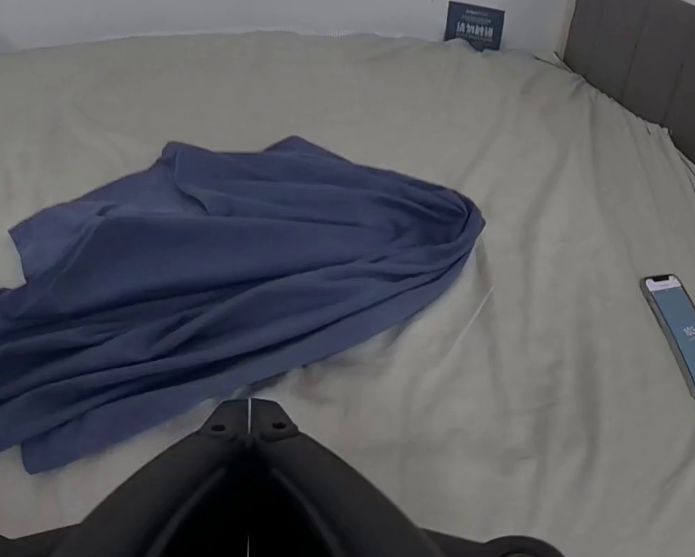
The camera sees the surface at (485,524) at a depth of 21 cm.
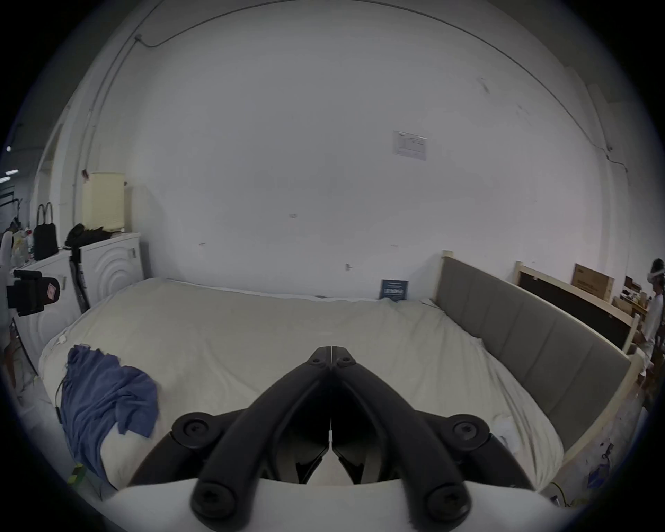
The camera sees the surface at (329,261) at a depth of 115 cm.
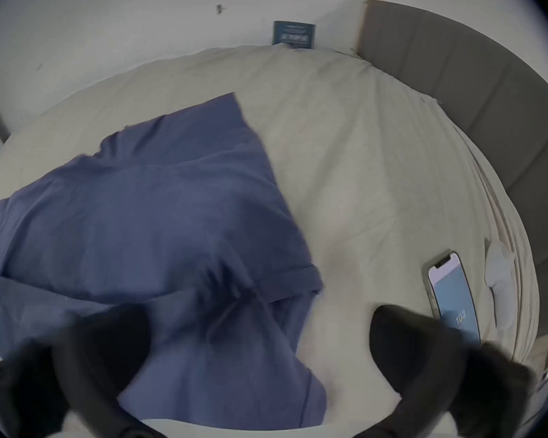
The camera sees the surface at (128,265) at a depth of 17 cm.
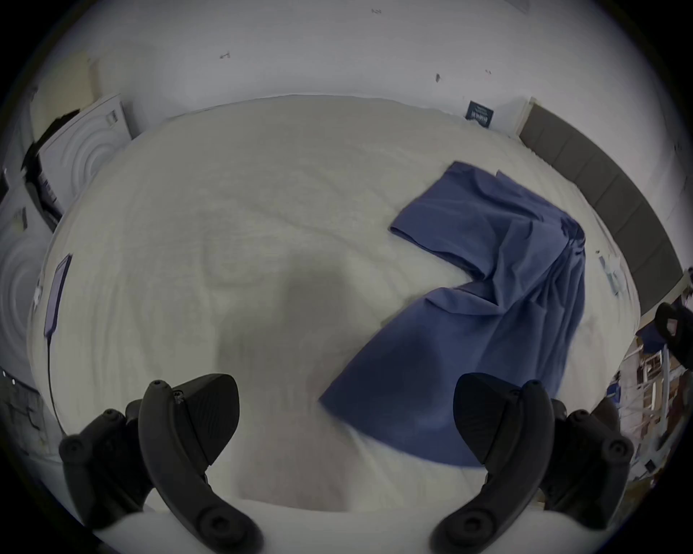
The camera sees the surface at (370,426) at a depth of 11 cm.
